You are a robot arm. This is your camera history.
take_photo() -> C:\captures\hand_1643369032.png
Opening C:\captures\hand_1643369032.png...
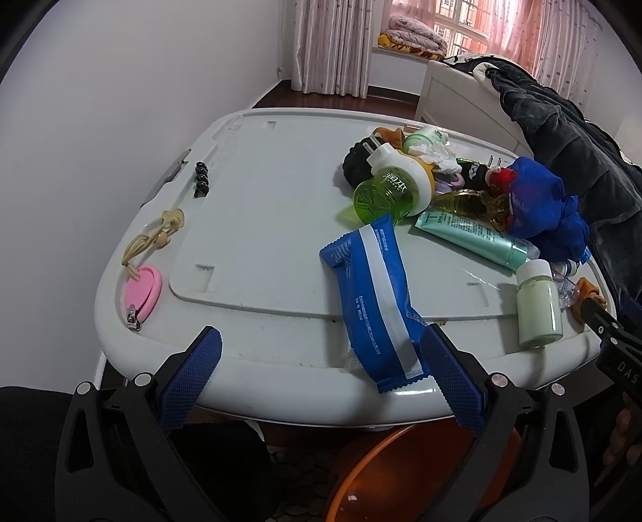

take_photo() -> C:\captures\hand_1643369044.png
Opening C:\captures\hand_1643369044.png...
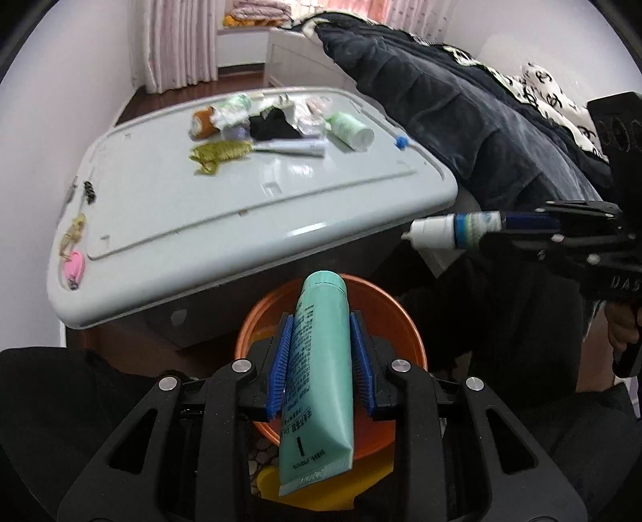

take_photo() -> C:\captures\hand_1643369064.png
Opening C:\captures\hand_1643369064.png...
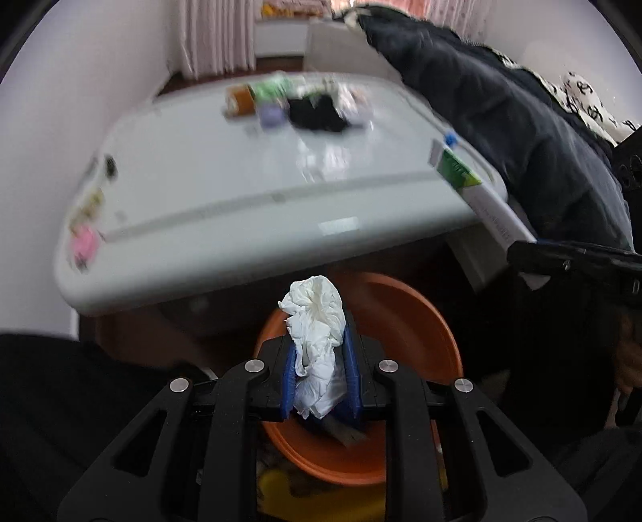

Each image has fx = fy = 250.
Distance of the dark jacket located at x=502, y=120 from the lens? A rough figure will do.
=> 303mm
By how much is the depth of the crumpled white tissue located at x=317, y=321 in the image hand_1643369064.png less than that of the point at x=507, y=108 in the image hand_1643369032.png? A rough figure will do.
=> 322mm
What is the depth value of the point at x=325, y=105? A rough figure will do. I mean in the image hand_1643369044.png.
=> 471mm
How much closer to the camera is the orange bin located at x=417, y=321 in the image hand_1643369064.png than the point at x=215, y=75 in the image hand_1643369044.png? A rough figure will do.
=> 1094mm
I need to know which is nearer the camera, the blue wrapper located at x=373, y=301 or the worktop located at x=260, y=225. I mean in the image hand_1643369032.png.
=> the blue wrapper
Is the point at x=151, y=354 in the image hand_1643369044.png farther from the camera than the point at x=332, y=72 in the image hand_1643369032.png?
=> no
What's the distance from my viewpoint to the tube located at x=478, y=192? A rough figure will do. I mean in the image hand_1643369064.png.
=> 114mm
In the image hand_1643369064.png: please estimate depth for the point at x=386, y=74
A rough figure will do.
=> 580mm
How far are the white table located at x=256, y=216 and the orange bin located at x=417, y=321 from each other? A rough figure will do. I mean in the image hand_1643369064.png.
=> 231mm
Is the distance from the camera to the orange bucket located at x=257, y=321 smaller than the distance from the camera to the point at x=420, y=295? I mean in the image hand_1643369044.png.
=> yes
